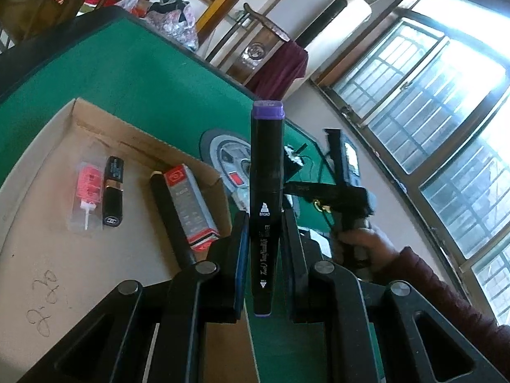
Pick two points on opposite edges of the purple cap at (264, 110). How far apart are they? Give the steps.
Actual span ≈ 1.2 cm
Edges: (252, 110), (283, 110)
Span in pixels = 283 - 252 = 31 px
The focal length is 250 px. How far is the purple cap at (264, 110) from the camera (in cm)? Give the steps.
Distance = focal length · actual span / span in pixels = 250 · 1.2 / 31 = 9.7 cm
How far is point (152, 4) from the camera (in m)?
1.591
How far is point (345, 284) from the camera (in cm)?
6.5
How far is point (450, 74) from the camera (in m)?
1.386
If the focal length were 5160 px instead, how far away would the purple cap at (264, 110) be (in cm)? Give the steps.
Distance = focal length · actual span / span in pixels = 5160 · 1.2 / 31 = 199.7 cm
